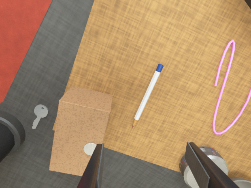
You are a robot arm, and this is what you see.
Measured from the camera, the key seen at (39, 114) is 31 cm away.
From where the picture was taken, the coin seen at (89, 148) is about 26 cm away.
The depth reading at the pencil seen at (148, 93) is 30 cm.
